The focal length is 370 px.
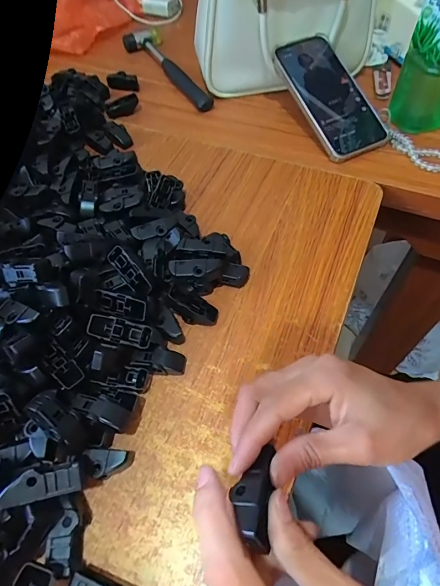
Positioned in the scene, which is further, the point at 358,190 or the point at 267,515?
the point at 358,190

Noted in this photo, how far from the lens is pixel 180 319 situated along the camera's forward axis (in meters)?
0.329

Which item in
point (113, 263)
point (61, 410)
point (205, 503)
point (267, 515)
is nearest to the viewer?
point (205, 503)

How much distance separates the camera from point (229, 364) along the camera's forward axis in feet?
1.008

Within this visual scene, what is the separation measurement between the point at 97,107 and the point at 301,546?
20.64 inches

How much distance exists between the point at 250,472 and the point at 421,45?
0.449 meters

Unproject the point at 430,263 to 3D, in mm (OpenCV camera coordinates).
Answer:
(291, -40, 509)

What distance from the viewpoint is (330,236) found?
375mm

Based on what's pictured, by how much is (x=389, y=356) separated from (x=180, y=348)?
575 mm

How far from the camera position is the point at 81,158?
0.435 metres

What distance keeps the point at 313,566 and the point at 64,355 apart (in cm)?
21.1

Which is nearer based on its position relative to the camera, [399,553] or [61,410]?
[61,410]

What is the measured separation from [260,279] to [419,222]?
240 mm

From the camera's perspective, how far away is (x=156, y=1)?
2.178ft

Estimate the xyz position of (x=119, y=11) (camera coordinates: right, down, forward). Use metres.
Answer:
(-0.177, -0.498, 0.653)

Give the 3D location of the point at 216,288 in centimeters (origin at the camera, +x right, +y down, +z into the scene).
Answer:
(-0.3, -0.4, 35.0)

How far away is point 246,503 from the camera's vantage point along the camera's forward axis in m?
0.188

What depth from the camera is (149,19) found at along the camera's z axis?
658 millimetres

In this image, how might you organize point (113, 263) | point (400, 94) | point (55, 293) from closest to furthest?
point (55, 293), point (113, 263), point (400, 94)

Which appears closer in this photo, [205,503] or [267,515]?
[205,503]

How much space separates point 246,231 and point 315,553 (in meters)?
0.281

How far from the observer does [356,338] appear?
37.38 inches

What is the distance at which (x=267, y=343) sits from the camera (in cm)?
31.7
